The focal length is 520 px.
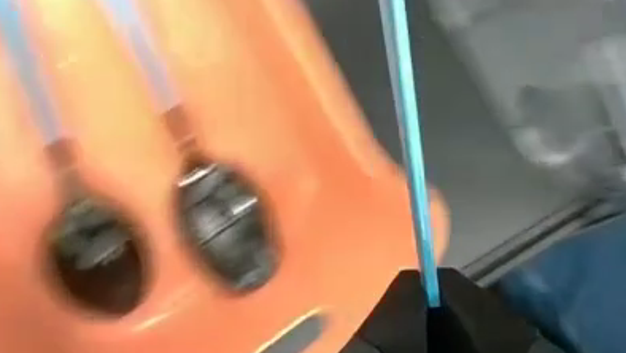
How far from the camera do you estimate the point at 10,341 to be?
185mm

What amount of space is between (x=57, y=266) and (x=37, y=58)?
0.075 m

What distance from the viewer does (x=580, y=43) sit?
0.262 metres

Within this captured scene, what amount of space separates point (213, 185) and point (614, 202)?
0.793ft

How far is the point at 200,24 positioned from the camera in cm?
20.3

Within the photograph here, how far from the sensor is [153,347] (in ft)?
0.708

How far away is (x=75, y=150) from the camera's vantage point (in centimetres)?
20.0

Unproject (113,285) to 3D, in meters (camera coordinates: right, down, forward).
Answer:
(-0.078, 0.043, 0.212)

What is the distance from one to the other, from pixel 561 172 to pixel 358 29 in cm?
14.7

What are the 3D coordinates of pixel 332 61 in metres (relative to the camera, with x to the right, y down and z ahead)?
(0.009, -0.049, 0.225)

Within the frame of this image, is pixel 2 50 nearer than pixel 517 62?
Yes

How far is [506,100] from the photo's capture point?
0.842 feet

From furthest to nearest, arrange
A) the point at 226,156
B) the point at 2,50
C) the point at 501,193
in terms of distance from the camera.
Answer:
the point at 501,193
the point at 226,156
the point at 2,50

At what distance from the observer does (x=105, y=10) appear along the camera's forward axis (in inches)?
7.57

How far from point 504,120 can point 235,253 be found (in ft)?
0.492

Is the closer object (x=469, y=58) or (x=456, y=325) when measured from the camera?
(x=456, y=325)

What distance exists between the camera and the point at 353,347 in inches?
2.74

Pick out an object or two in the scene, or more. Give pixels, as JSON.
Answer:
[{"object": "thin teal handle", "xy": [401, 100]}]
